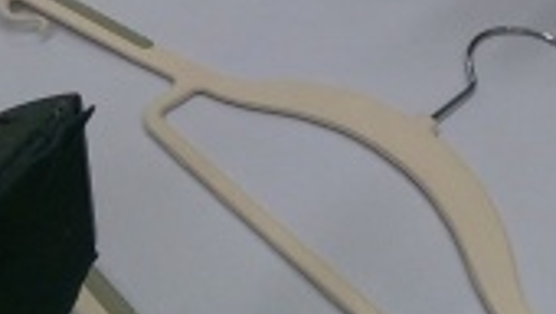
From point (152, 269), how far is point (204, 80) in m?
0.081

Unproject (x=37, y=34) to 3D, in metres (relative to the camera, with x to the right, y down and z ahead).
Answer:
(-0.098, -0.050, 0.290)

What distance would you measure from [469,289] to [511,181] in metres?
0.047

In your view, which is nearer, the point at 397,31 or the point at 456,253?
the point at 456,253

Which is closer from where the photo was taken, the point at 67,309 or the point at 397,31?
the point at 67,309

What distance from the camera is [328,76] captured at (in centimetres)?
27.6

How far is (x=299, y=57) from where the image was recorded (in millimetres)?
283

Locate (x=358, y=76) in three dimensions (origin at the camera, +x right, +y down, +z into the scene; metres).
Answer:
(0.032, -0.032, 0.276)

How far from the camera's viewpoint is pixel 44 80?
10.79 inches

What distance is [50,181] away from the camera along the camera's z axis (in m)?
0.085

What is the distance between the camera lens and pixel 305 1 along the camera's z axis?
0.306m

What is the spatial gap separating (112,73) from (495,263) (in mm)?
157

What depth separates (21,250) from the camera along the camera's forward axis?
7.9cm

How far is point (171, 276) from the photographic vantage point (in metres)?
0.220

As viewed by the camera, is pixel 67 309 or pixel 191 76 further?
pixel 191 76

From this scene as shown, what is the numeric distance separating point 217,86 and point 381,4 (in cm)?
8.7

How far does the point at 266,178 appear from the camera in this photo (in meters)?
0.245
